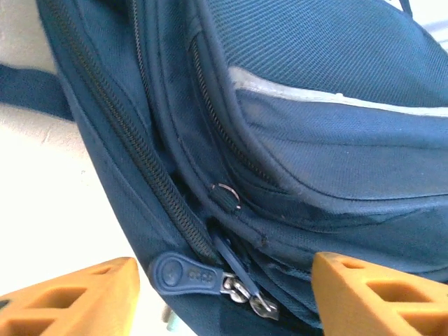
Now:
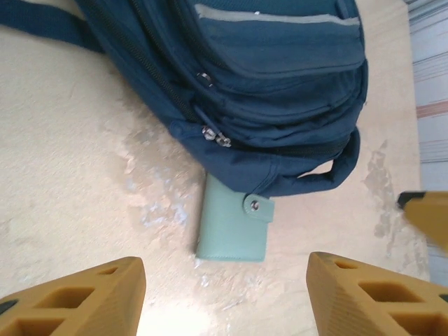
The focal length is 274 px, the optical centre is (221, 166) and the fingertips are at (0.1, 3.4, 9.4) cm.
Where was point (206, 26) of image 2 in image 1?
[243, 105]
